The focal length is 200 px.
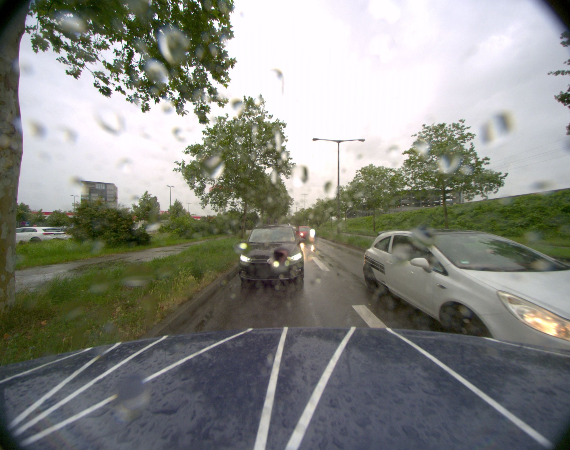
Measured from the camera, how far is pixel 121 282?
491 cm

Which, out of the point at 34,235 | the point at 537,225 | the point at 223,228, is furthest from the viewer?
the point at 223,228

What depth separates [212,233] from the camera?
29140mm

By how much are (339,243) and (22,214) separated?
49.6m

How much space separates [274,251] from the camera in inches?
217

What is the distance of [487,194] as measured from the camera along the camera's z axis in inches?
692

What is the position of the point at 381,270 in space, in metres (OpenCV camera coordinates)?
(1.92, 0.87, 4.02)

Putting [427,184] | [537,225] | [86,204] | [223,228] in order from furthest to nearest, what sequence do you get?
[223,228]
[537,225]
[427,184]
[86,204]

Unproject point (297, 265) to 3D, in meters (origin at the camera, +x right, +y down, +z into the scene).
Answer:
(0.29, 1.00, 5.28)

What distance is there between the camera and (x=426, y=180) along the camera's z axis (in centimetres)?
2136

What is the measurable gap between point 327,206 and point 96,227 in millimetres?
53715

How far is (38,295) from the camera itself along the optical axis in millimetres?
3184

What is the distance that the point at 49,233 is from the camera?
15306mm

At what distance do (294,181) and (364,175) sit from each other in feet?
59.0

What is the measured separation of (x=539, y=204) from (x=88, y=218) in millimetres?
43403

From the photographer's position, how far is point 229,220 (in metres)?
35.5

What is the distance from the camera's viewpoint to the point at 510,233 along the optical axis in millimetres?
22407

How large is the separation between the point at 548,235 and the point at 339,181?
67.5ft

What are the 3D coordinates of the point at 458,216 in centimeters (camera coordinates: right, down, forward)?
(2871, -187, 3328)

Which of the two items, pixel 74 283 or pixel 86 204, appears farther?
pixel 86 204

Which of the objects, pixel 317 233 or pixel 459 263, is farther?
pixel 317 233

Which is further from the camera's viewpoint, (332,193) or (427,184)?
(332,193)

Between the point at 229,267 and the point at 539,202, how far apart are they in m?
35.9
